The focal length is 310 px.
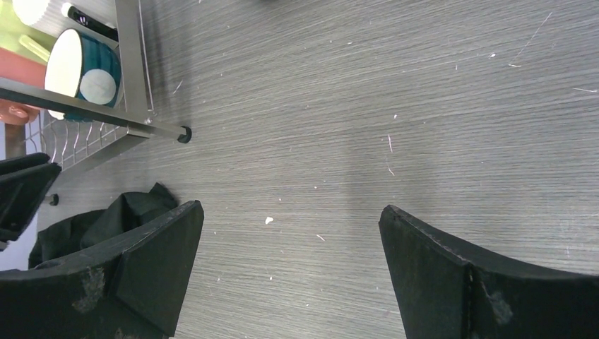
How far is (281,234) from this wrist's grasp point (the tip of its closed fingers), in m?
0.187

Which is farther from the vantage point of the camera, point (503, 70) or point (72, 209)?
point (72, 209)

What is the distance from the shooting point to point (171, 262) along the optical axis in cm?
11.3

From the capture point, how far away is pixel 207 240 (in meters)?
0.383

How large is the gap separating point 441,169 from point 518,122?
65 mm

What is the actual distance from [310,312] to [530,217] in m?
0.208

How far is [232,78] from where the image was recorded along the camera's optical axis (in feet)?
1.248

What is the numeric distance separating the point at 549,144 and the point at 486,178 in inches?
1.84

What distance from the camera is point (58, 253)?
0.416 m

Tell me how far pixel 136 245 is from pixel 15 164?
34.7 cm

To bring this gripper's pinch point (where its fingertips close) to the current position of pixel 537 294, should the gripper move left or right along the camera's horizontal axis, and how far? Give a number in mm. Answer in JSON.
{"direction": "right", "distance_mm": 46}

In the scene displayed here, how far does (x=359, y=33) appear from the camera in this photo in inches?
11.81

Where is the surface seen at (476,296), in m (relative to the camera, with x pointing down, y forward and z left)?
(0.029, 0.071, -0.042)

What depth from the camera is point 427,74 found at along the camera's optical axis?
0.872ft

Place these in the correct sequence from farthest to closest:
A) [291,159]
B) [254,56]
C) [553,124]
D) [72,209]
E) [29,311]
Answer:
[72,209] > [254,56] > [291,159] > [553,124] > [29,311]

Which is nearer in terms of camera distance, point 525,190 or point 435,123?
point 525,190

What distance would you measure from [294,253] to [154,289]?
22.9 cm

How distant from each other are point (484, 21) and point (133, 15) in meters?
0.398

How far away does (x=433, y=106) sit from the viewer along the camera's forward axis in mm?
262

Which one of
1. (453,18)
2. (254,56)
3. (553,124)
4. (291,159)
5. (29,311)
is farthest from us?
(254,56)

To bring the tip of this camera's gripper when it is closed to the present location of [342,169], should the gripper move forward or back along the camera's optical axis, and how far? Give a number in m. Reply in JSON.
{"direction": "forward", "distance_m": 0.150}

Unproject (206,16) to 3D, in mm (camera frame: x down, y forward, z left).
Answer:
(-213, 412, 121)

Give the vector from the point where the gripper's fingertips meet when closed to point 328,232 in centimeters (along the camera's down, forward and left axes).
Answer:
(4.0, 15.2, -3.5)

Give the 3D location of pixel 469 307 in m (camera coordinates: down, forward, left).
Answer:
(0.033, 0.074, -0.042)

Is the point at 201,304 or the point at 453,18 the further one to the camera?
the point at 201,304

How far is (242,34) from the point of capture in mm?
376

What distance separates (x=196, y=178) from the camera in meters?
0.399
